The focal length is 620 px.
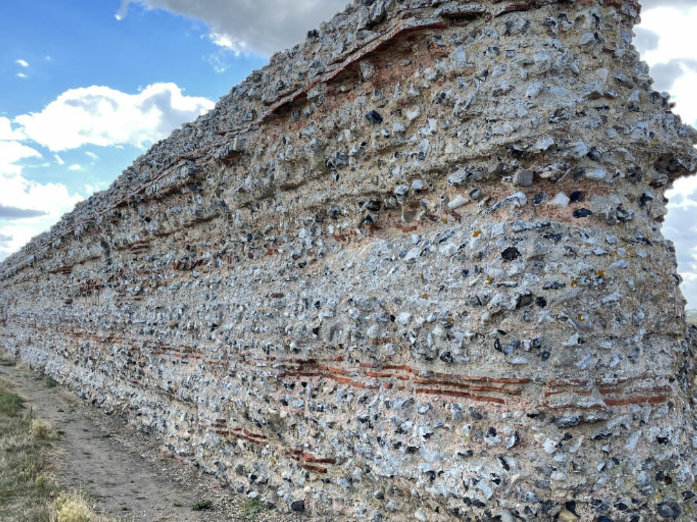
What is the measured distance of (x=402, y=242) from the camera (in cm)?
435

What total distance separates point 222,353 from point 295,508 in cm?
193

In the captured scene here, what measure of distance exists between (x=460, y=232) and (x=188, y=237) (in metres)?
4.52

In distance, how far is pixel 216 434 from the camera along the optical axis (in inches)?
244

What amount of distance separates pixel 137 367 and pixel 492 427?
6.32 m

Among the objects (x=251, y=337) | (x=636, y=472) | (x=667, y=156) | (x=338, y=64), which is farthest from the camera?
(x=251, y=337)

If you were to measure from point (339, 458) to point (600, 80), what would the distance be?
3053 mm

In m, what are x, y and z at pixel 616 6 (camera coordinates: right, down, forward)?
(1.62, -1.54, 3.89)

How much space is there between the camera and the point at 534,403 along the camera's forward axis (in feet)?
11.1

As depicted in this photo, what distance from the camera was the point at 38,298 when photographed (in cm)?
1507

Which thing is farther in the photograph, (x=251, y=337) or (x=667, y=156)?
(x=251, y=337)

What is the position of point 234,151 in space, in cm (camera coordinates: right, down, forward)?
(-116, -111, 621)

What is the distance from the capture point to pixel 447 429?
12.2ft

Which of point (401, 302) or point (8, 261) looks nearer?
point (401, 302)

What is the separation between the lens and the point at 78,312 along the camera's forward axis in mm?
11457

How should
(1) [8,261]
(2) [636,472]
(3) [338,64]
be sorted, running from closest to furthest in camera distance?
(2) [636,472]
(3) [338,64]
(1) [8,261]

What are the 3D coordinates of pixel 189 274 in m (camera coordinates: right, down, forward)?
(-1.95, 0.16, 7.46)

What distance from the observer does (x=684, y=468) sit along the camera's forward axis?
3507mm

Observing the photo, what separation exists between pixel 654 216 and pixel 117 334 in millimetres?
7831

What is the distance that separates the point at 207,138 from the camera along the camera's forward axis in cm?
716

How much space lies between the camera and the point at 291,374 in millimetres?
5143

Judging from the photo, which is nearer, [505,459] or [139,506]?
[505,459]

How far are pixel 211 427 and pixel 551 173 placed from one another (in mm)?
4322
